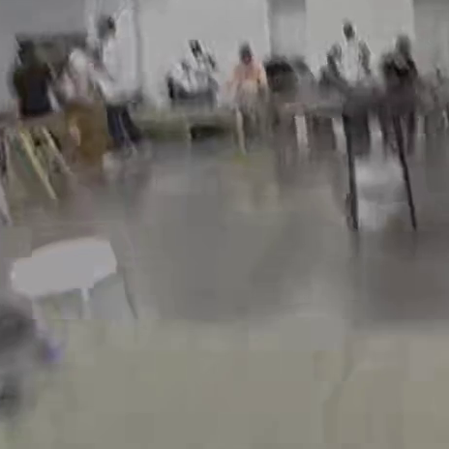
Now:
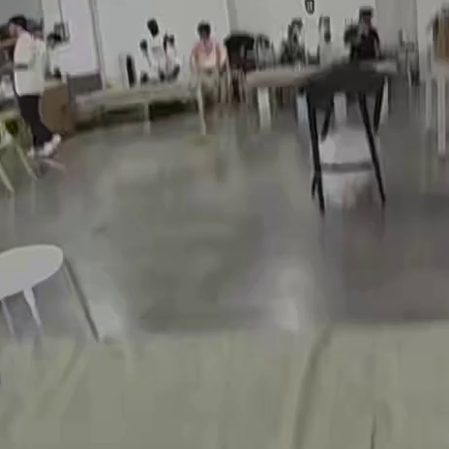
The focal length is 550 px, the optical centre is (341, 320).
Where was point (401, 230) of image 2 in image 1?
[431, 257]
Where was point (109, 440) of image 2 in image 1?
[164, 405]
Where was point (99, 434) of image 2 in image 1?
[154, 399]
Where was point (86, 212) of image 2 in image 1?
[126, 227]
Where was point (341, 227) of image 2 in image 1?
[372, 250]
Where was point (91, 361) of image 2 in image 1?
[146, 342]
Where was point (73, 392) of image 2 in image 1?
[130, 366]
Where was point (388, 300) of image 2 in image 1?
[414, 318]
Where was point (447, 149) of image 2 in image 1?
out of view
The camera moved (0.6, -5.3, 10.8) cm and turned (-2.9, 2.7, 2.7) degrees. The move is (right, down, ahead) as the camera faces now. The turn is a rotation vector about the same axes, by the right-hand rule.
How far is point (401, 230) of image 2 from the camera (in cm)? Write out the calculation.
In image 1: (431, 257)
Lens distortion: small
Without the rotation = (431, 257) rotated by (2.9, -2.7, -2.7) degrees = (401, 226)
Parallax in y = 226 - 230 = -4 px, too small to triangulate
Estimated depth ≈ 268.3 cm
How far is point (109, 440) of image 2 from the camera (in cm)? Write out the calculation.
In image 1: (164, 405)
Lens distortion: too large to triangulate
Estimated depth ≈ 63.1 cm
